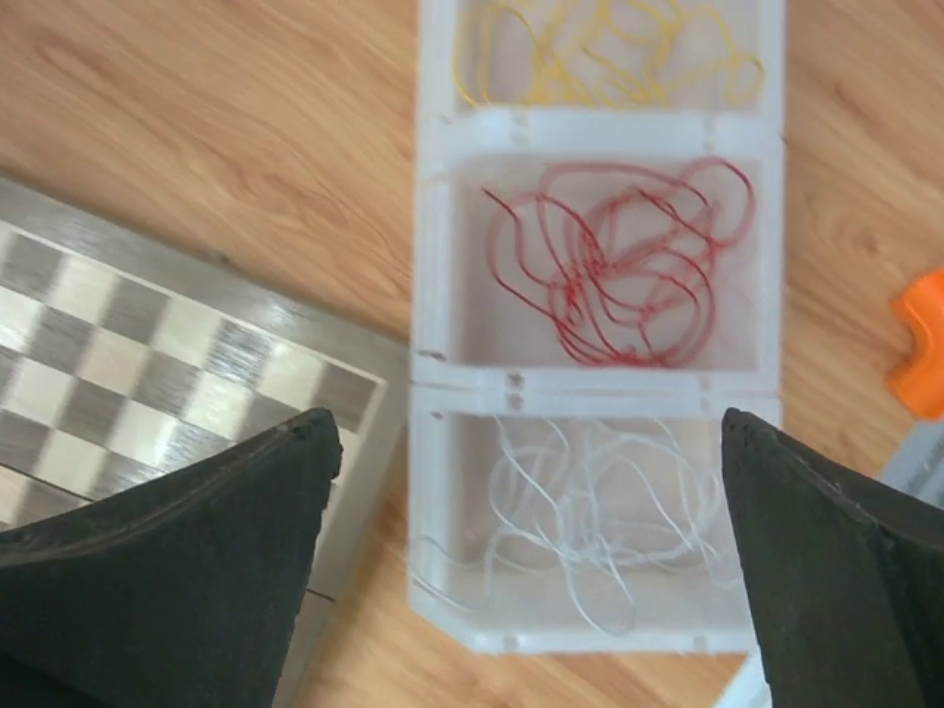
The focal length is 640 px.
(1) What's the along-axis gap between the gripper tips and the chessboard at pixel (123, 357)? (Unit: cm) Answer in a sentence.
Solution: To be level with the chessboard, the gripper must still advance 13.3 centimeters.
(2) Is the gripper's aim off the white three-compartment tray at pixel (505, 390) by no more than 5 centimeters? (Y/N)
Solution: N.
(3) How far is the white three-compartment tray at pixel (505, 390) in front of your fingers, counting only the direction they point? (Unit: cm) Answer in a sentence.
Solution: The gripper's remaining advance to be level with the white three-compartment tray at pixel (505, 390) is 9.1 centimeters.
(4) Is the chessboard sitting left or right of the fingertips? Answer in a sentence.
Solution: In the photo, the chessboard is found to the left of the gripper.
